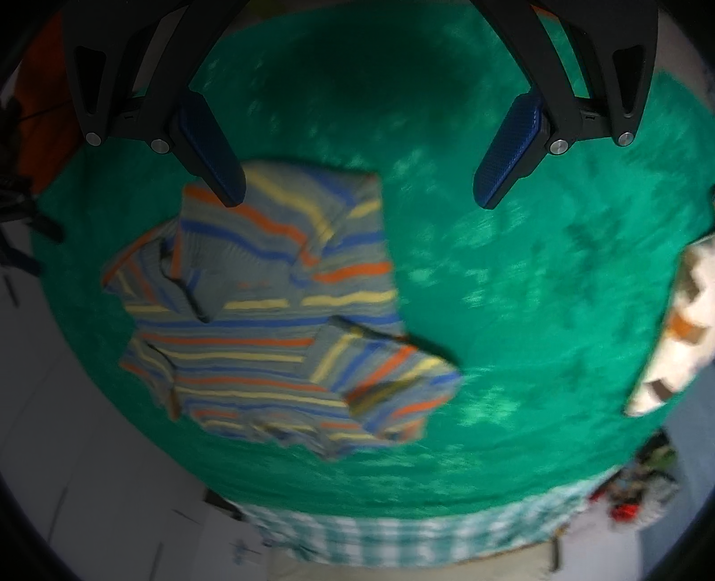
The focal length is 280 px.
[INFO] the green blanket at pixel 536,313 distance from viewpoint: 9.2 inches
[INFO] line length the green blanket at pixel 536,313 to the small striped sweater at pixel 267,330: 11.0 inches
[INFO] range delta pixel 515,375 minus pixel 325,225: 3.2 inches
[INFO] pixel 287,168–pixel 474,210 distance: 5.7 inches
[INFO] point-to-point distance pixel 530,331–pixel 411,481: 16.1 inches
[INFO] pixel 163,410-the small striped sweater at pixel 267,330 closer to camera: The small striped sweater at pixel 267,330
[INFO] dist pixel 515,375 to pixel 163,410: 24.5 inches
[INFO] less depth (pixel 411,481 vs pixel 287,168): Pixel 287,168
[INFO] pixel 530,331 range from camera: 9.6 inches
